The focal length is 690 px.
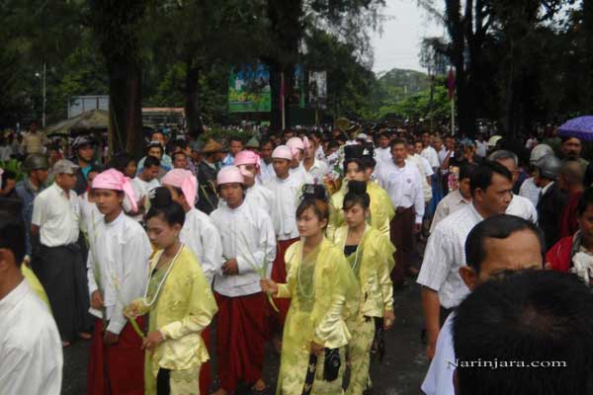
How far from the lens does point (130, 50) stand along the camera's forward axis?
31.7 feet

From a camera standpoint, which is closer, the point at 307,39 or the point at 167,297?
the point at 167,297

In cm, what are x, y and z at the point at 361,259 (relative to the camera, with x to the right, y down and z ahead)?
(48, 46, 516)

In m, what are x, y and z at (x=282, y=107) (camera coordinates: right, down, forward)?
(-0.33, -2.10, 15.96)

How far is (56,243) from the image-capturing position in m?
6.50

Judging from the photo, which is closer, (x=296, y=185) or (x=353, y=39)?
(x=296, y=185)

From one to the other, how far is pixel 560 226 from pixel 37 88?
4256 cm

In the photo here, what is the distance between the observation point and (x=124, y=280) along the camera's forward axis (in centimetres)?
446

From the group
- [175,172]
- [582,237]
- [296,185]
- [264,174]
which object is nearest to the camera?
[582,237]

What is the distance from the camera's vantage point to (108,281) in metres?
4.49

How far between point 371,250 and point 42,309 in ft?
10.1

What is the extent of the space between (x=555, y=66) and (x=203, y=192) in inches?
400

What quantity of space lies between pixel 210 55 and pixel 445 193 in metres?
7.14

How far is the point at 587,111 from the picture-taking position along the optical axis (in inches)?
534

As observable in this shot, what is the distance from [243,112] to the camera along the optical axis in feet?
162

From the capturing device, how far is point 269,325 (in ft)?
21.8

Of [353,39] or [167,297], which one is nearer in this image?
[167,297]

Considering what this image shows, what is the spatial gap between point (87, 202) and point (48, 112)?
3911 cm

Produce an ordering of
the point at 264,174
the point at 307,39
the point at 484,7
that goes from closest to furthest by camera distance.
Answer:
the point at 264,174 < the point at 307,39 < the point at 484,7

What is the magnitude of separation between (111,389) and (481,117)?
35.8 meters

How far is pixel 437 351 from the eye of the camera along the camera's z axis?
233cm

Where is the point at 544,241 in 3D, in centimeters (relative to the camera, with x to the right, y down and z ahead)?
(102, 18, 284)

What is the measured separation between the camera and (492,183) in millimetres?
3770
